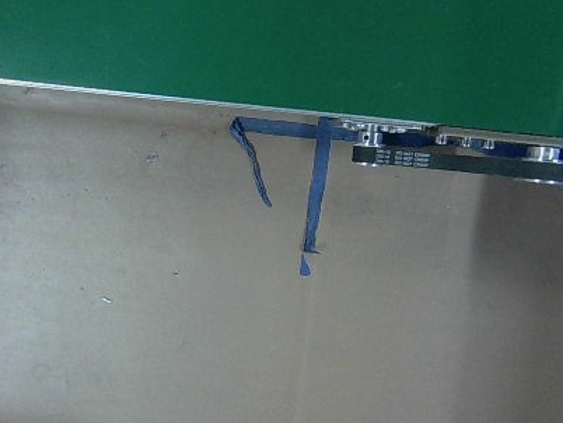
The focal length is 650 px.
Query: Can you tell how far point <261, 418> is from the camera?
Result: Approximately 0.473 meters.
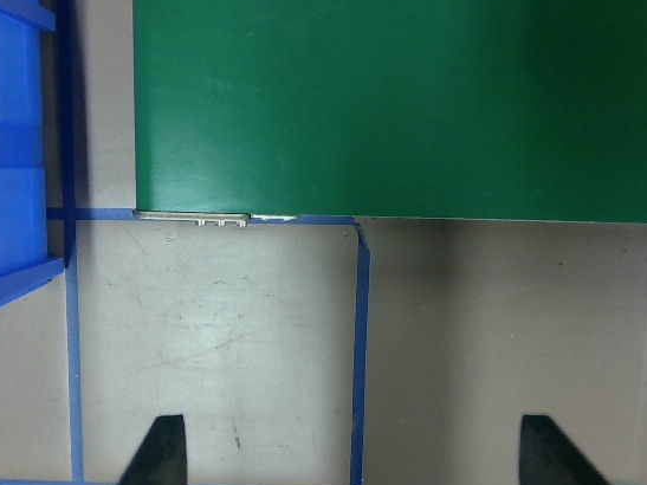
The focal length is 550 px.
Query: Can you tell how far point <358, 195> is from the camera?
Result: Approximately 0.374 meters.
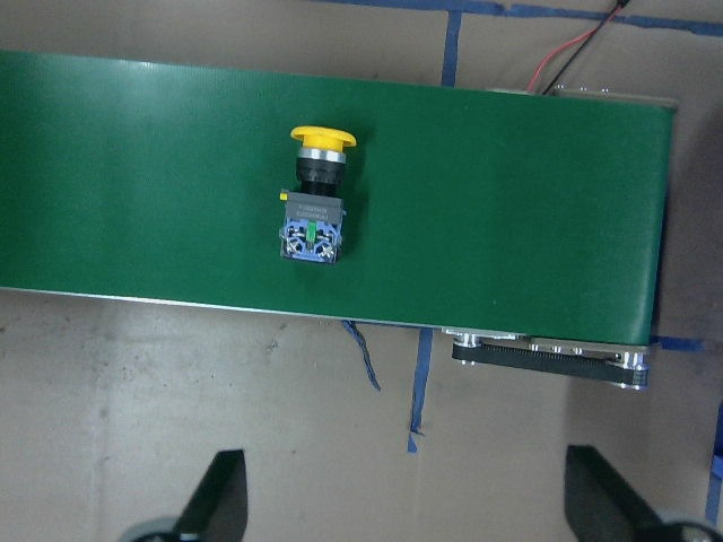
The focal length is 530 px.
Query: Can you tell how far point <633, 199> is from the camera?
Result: Approximately 0.336 meters.
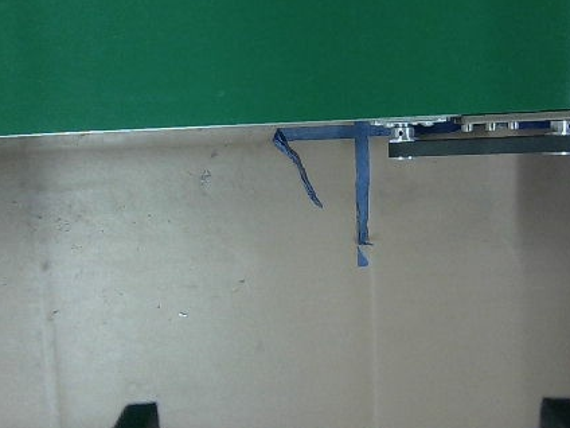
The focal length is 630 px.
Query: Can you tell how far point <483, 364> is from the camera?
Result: Approximately 0.479 meters.
